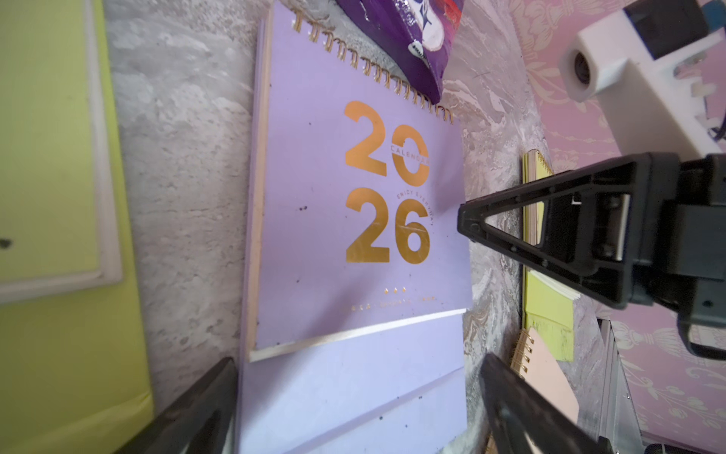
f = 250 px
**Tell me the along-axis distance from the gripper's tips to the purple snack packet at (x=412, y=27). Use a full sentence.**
The forward offset of the purple snack packet at (x=412, y=27) from the gripper's fingertips along the gripper's axis is 12.4 centimeters.

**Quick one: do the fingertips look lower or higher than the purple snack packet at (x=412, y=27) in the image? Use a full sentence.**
In the image, the fingertips appear lower than the purple snack packet at (x=412, y=27).

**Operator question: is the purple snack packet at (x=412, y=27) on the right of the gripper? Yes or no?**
yes

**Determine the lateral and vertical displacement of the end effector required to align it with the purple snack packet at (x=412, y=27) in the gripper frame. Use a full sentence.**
The sideways and vertical offset from the gripper's axis to the purple snack packet at (x=412, y=27) is 3.1 centimeters right and 11.7 centimeters up.

